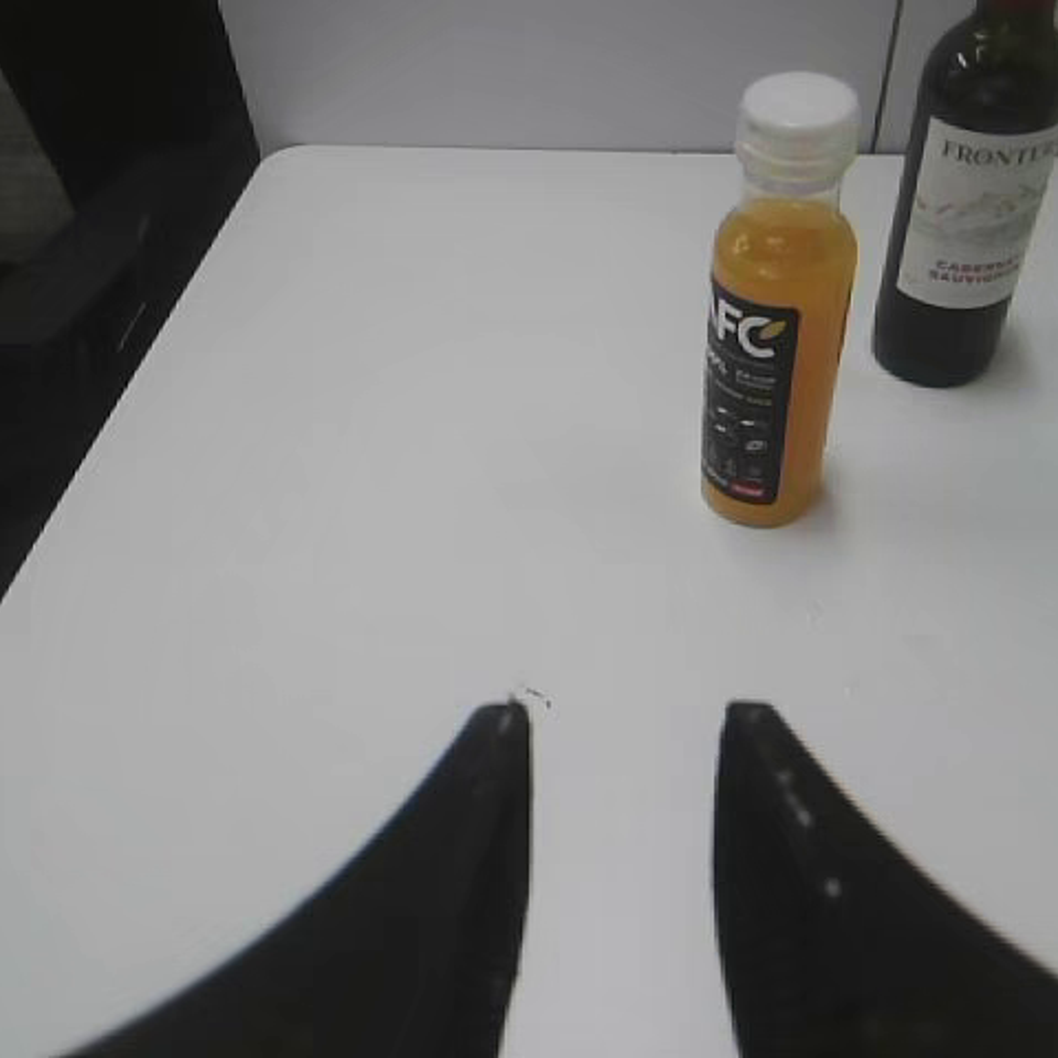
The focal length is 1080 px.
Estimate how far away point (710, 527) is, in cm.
47.1
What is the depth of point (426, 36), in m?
0.655
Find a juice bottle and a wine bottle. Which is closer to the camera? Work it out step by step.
Juice bottle: at (783, 247), depth ≈ 37.3 cm
Wine bottle: at (999, 78), depth ≈ 42.0 cm
Depths: 37.3 < 42.0
Closer: juice bottle
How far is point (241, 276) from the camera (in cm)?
60.1
